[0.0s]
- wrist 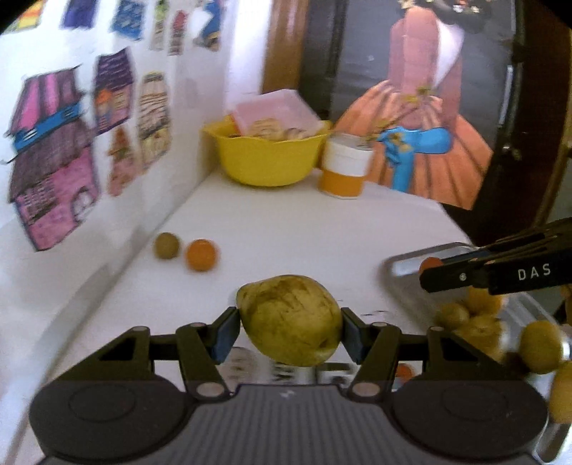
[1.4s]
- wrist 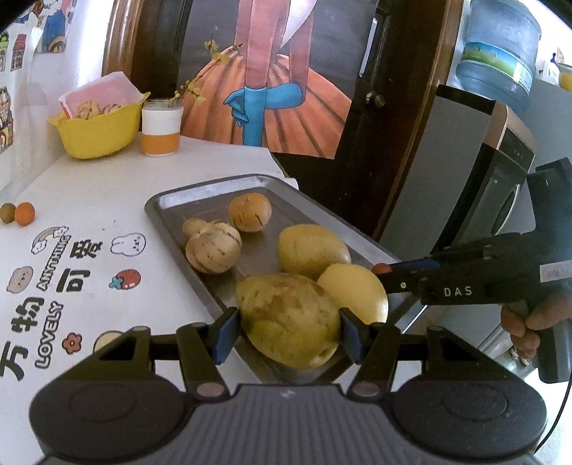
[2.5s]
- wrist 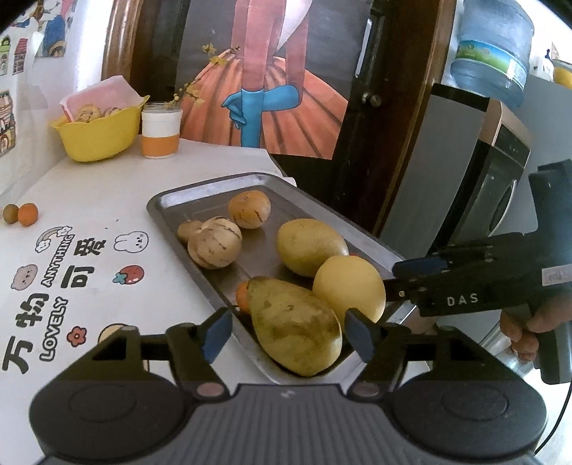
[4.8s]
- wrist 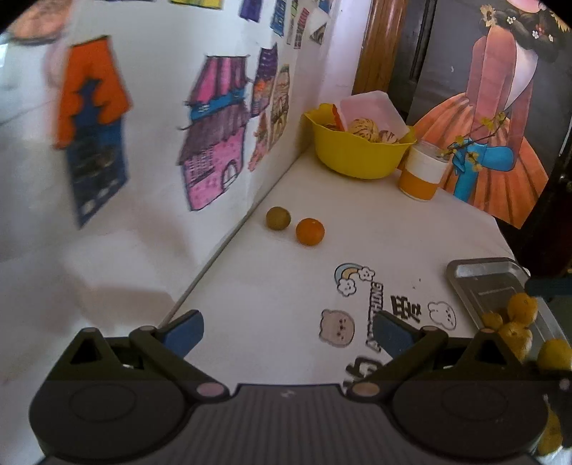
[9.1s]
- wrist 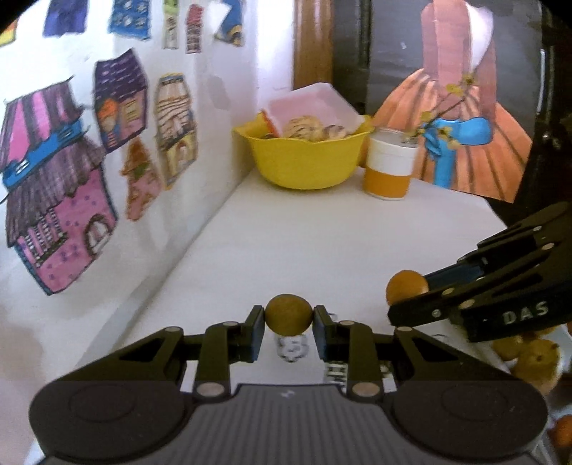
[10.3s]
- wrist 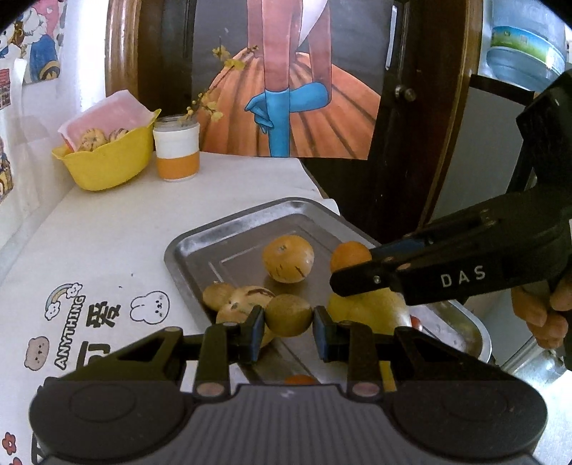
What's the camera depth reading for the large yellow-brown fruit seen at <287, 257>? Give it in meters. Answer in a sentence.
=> Seen from the camera, the large yellow-brown fruit seen at <287, 257> lies at a depth of 0.235 m.
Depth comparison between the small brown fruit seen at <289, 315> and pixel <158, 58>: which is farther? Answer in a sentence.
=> For the small brown fruit seen at <289, 315> versus pixel <158, 58>, the deeper object is pixel <158, 58>.
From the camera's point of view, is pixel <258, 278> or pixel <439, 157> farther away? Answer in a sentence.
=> Between pixel <439, 157> and pixel <258, 278>, the greater distance from the camera belongs to pixel <439, 157>.
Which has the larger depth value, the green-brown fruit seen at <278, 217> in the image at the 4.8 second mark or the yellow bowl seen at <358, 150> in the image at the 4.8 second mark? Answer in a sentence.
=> Comparing the green-brown fruit seen at <278, 217> in the image at the 4.8 second mark with the yellow bowl seen at <358, 150> in the image at the 4.8 second mark, the object at greater depth is the yellow bowl.
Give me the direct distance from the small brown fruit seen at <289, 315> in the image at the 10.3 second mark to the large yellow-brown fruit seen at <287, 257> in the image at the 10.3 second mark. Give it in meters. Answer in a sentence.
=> The straight-line distance between the small brown fruit seen at <289, 315> in the image at the 10.3 second mark and the large yellow-brown fruit seen at <287, 257> in the image at the 10.3 second mark is 0.090 m.
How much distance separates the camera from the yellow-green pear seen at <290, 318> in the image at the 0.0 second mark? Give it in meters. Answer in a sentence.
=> The depth of the yellow-green pear seen at <290, 318> in the image at the 0.0 second mark is 0.124 m.
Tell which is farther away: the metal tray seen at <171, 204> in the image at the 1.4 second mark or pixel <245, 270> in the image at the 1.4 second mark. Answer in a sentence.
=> Ranking the metal tray seen at <171, 204> in the image at the 1.4 second mark and pixel <245, 270> in the image at the 1.4 second mark by depth, the farther comes out as the metal tray seen at <171, 204> in the image at the 1.4 second mark.
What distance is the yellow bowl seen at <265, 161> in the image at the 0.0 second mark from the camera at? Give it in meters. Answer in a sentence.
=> From the look of it, the yellow bowl seen at <265, 161> in the image at the 0.0 second mark is 0.382 m from the camera.
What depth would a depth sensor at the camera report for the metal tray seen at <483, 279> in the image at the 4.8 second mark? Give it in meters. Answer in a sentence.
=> The metal tray seen at <483, 279> in the image at the 4.8 second mark has a depth from the camera of 0.313 m.
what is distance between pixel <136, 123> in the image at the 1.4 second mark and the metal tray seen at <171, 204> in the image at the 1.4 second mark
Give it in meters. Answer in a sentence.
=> The distance separating pixel <136, 123> in the image at the 1.4 second mark and the metal tray seen at <171, 204> in the image at the 1.4 second mark is roughly 0.260 m.
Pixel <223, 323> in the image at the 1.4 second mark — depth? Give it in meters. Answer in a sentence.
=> The camera is separated from pixel <223, 323> in the image at the 1.4 second mark by 0.114 m.
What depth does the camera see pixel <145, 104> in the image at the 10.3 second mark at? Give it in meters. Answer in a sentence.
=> The z-distance from the camera to pixel <145, 104> in the image at the 10.3 second mark is 0.486 m.
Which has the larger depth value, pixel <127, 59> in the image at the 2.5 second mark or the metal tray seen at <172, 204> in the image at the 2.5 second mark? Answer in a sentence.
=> Comparing the metal tray seen at <172, 204> in the image at the 2.5 second mark and pixel <127, 59> in the image at the 2.5 second mark, the more distant object is pixel <127, 59> in the image at the 2.5 second mark.
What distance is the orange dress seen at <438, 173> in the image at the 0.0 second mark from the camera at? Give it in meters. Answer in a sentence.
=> The depth at the orange dress seen at <438, 173> in the image at the 0.0 second mark is 0.762 m.
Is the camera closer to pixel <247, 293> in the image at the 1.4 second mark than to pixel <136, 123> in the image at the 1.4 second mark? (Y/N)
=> Y
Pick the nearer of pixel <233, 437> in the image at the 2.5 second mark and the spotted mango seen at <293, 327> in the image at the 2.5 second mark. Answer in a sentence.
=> In the comparison between pixel <233, 437> in the image at the 2.5 second mark and the spotted mango seen at <293, 327> in the image at the 2.5 second mark, the closer to the camera is pixel <233, 437> in the image at the 2.5 second mark.
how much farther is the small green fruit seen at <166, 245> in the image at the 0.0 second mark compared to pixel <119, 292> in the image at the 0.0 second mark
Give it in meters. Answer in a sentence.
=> The additional distance from the camera to the small green fruit seen at <166, 245> in the image at the 0.0 second mark, beyond pixel <119, 292> in the image at the 0.0 second mark, is 0.041 m.
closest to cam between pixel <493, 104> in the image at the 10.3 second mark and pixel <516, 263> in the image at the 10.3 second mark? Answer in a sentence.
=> Between pixel <493, 104> in the image at the 10.3 second mark and pixel <516, 263> in the image at the 10.3 second mark, the one closer to the camera is pixel <516, 263> in the image at the 10.3 second mark.
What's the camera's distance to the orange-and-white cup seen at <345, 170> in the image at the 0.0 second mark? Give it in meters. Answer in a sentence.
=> The depth at the orange-and-white cup seen at <345, 170> in the image at the 0.0 second mark is 0.423 m.
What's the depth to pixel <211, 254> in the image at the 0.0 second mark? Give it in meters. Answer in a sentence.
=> The distance from the camera to pixel <211, 254> in the image at the 0.0 second mark is 0.247 m.
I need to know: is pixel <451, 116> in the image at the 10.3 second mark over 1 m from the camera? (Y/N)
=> N
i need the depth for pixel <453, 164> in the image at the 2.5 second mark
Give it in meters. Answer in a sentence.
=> The range from the camera to pixel <453, 164> in the image at the 2.5 second mark is 0.613 m.
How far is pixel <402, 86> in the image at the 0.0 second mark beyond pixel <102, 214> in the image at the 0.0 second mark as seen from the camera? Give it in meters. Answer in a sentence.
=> The depth of pixel <402, 86> in the image at the 0.0 second mark exceeds that of pixel <102, 214> in the image at the 0.0 second mark by 0.452 m.
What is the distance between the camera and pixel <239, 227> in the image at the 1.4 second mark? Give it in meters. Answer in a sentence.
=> The distance from the camera to pixel <239, 227> in the image at the 1.4 second mark comes out to 0.286 m.
